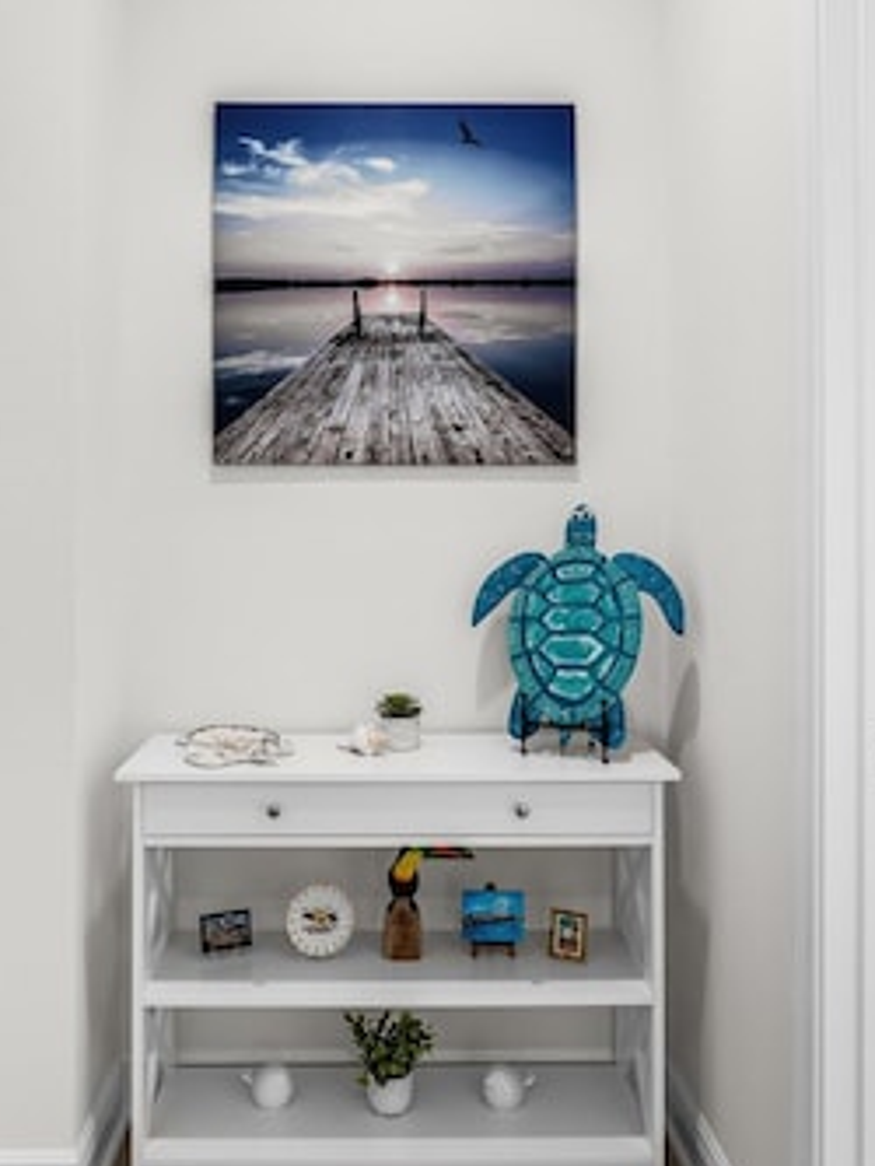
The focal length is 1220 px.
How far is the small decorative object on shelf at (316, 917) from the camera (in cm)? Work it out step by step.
Edge pixels: (319, 883), (319, 959)
Physical span ≈ 14.2 cm
Apparent span = 959 − 883 = 76 px
Depth = focal length × physical span ÷ apparent span = 1220 × 14.2 ÷ 76 = 227.9 cm
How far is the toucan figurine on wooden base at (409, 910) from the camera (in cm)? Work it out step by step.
Edge pixels: (442, 846), (386, 959)
Physical span ≈ 23.8 cm
Apparent span = √((442 − 386)² + (959 − 846)²) = 126 px
Depth = focal length × physical span ÷ apparent span = 1220 × 23.8 ÷ 126 = 230.4 cm
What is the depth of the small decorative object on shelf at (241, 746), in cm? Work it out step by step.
Edge pixels: (179, 748), (291, 742)
Physical span ≈ 20.8 cm
Apparent span = √((291 − 179)² + (748 − 742)²) = 112 px
Depth = focal length × physical span ÷ apparent span = 1220 × 20.8 ÷ 112 = 226.6 cm
